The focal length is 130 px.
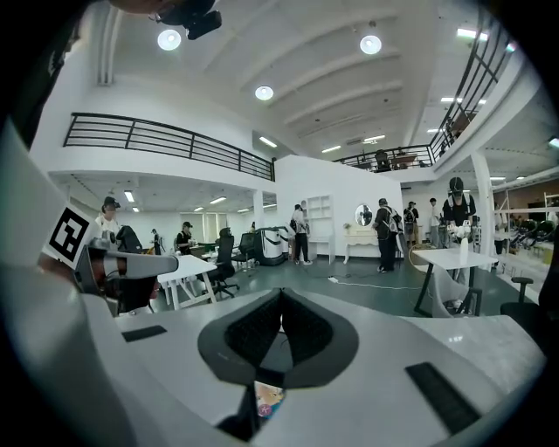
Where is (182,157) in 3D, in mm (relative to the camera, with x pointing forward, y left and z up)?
(2393, 2242, 1511)

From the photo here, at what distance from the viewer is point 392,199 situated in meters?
2.75

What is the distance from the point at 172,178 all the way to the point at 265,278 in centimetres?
307.8

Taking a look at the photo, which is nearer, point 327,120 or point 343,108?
point 343,108

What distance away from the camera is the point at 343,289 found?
6.434 feet

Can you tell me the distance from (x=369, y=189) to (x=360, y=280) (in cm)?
235.4

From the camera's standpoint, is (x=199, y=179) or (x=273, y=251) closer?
(x=199, y=179)

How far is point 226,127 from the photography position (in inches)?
135.20

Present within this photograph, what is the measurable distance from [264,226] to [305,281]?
234.9 cm

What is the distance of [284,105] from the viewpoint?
4.45 m

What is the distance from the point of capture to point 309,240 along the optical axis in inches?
143.63

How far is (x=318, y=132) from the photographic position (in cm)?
604.7

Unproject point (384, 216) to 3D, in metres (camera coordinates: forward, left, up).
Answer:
(2.250, -2.076, 0.158)

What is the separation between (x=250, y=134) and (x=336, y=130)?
4.71m

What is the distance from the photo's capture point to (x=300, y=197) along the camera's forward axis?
4.14 m

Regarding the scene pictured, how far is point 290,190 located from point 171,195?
4080 millimetres

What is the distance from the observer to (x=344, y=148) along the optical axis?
6810 mm

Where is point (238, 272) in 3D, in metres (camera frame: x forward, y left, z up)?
(3.017, 1.041, -1.196)

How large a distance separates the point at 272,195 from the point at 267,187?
23.08 inches

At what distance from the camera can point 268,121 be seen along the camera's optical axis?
4.75 metres

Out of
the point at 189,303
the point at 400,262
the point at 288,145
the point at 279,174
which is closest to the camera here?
the point at 189,303

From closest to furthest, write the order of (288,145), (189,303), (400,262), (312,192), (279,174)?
(189,303) → (400,262) → (312,192) → (279,174) → (288,145)

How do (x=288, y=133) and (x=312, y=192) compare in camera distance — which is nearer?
(x=312, y=192)
